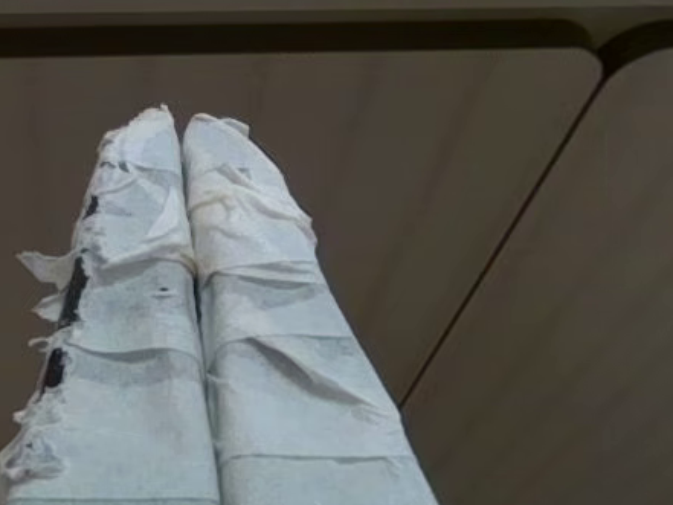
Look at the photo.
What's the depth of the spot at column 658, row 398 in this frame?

About 77.8 centimeters from the camera.

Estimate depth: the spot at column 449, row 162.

Maybe 48.4 centimeters.

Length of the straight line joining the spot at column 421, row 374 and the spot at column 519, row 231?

Looks like 17.0 centimeters.

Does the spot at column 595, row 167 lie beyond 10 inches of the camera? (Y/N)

Y

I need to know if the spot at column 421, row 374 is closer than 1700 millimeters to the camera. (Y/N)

Y

